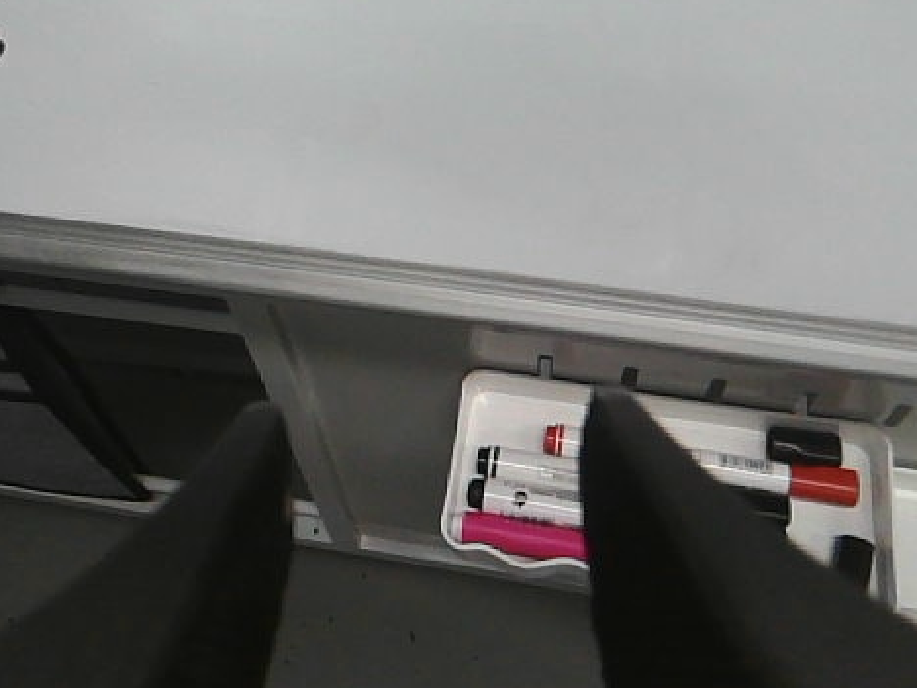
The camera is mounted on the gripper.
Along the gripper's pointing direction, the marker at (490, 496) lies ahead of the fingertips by 27.4cm.
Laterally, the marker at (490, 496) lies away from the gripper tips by 2.8cm to the right.
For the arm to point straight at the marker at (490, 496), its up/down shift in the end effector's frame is 21.6cm down.
